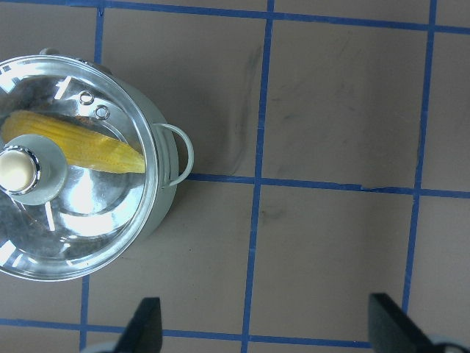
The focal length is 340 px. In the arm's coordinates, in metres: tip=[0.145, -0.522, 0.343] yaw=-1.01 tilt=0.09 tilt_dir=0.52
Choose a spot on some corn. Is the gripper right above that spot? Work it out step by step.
Corn: at (87, 148)
Where the gripper would land: (245, 214)
Gap right in the picture ~ -0.188 m
Gap up in the picture ~ 0.094 m
Picture right, in the arm's axes = (cos(yaw), sin(yaw)) = (cos(-1.01), sin(-1.01)) = (0.532, -0.847)
Picture up, in the arm's axes = (-sin(yaw), cos(yaw)) = (0.847, 0.532)
Move = gap right * picture right + gap up * picture up = -0.188 * (0.532, -0.847) + 0.094 * (0.847, 0.532) = (-0.020, 0.209) m
Goal = tip + move = (0.145, -0.522) + (-0.020, 0.209) = (0.125, -0.313) m
Distance to move = sqrt((-0.020)**2 + 0.209**2) = 0.210 m
Lined up (within 0.02 m)? 0.210 >= 0.02, so no
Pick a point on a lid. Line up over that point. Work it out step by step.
Lid: at (78, 176)
Where the gripper would land: (245, 214)
Gap right in the picture ~ -0.210 m
Gap up in the picture ~ 0.061 m
Picture right, in the arm's axes = (cos(yaw), sin(yaw)) = (cos(-1.01), sin(-1.01)) = (0.532, -0.847)
Picture up, in the arm's axes = (-sin(yaw), cos(yaw)) = (0.847, 0.532)
Move = gap right * picture right + gap up * picture up = -0.210 * (0.532, -0.847) + 0.061 * (0.847, 0.532) = (-0.060, 0.210) m
Goal = tip + move = (0.145, -0.522) + (-0.060, 0.210) = (0.085, -0.312) m
Distance to move = sqrt((-0.060)**2 + 0.210**2) = 0.218 m
Lined up before the move (within 0.02 m)? 0.218 >= 0.02, so no
